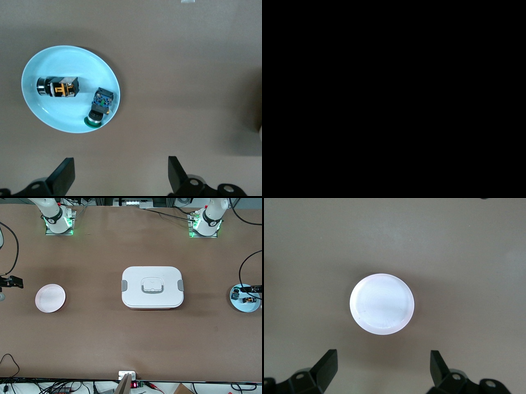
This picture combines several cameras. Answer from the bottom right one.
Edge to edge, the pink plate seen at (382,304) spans 18.6 cm.
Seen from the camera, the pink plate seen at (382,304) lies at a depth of 46.9 cm.
